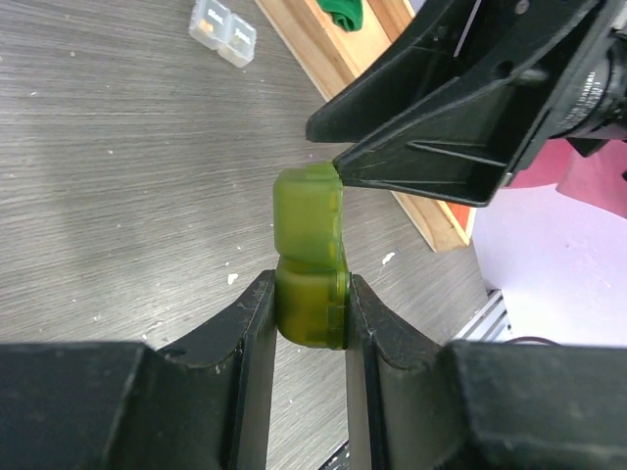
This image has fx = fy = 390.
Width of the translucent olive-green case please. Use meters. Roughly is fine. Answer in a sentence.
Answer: The real-world width of the translucent olive-green case is close to 0.02 m.
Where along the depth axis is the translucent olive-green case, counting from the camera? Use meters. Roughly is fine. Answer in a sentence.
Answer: The distance between the lens and the translucent olive-green case is 0.12 m.
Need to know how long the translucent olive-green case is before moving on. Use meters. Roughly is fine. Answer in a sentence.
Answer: Physically, the translucent olive-green case is about 0.06 m in length.
